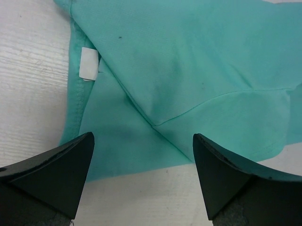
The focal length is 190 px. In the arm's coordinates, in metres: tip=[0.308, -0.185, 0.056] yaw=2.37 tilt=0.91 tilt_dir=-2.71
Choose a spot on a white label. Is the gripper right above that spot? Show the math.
White label: pixel (87, 63)
Spot straight below the gripper: (129, 130)
Gap right in the image ≈ -0.039 m
Gap up in the image ≈ 0.061 m
Image right, in the arm's axes = (cos(yaw), sin(yaw)) = (cos(2.37), sin(2.37)) = (-0.717, 0.697)
Image up, in the arm's axes = (-sin(yaw), cos(yaw)) = (-0.697, -0.717)
Move = gap right · image right + gap up · image up = -0.039 · (-0.717, 0.697) + 0.061 · (-0.697, -0.717) = (-0.015, -0.071) m
Target = tip + move = (0.308, -0.185) + (-0.015, -0.071) = (0.293, -0.256) m
Length of the move = √((-0.015)² + (-0.071)²) = 0.073 m
Lined up (within 0.02 m)? 0.073 ≥ 0.02, so no
